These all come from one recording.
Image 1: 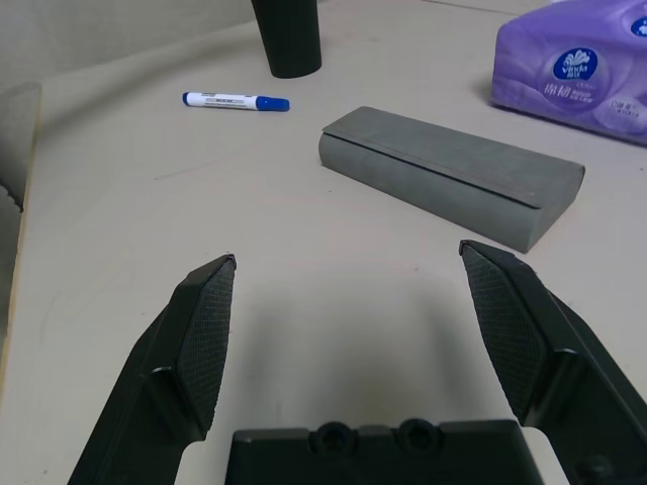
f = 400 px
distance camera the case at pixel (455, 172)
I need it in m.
0.218 meters
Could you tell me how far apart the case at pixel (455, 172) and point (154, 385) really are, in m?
0.188 meters
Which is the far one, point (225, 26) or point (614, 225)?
point (225, 26)
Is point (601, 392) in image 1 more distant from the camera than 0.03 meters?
yes
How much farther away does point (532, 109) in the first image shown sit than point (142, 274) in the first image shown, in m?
0.065 meters
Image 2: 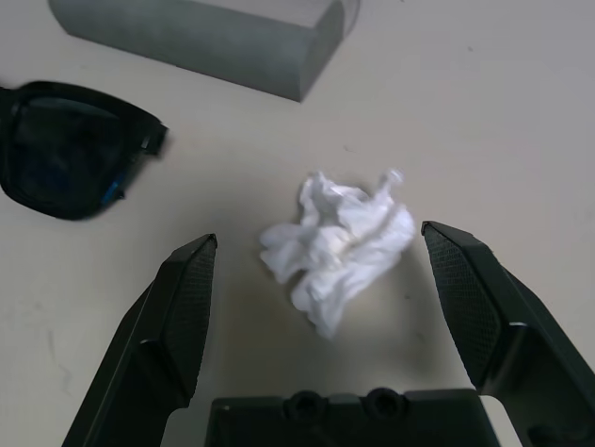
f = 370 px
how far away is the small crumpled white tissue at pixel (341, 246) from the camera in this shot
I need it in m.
0.136 meters
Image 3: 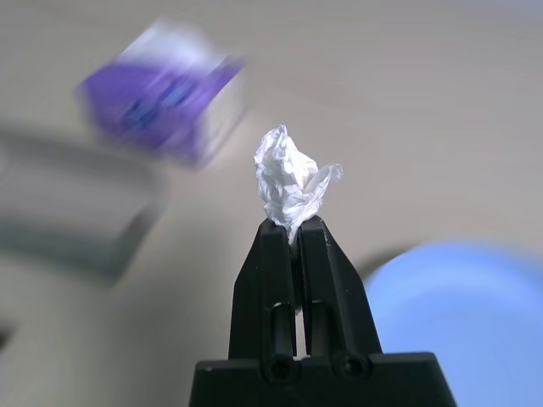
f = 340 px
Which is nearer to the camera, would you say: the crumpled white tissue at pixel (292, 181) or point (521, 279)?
the crumpled white tissue at pixel (292, 181)
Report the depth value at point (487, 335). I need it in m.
0.234 meters
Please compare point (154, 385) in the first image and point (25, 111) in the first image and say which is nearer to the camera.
point (154, 385) in the first image
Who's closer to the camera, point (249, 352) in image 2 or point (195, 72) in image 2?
point (249, 352) in image 2
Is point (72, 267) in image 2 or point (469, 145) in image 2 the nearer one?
point (72, 267) in image 2
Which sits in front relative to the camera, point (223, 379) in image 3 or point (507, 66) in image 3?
point (223, 379) in image 3
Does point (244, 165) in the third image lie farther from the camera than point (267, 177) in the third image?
yes
